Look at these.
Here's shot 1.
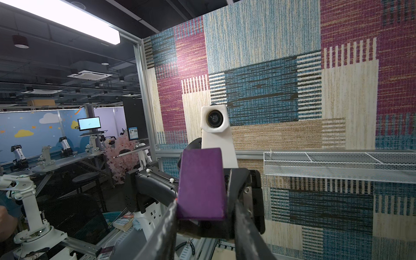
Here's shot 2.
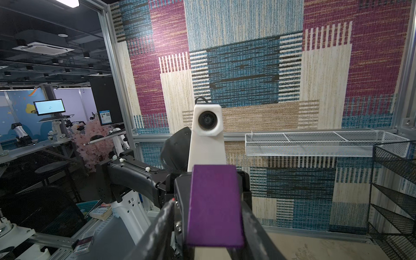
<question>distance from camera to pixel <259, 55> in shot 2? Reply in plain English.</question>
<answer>About 51.8 cm.</answer>
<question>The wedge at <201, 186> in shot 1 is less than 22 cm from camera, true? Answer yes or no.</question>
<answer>yes</answer>
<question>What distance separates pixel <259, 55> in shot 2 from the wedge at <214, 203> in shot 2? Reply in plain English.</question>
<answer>Close to 54.8 cm.</answer>
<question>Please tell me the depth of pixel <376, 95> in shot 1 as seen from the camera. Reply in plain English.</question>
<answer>That's 44.7 cm.</answer>
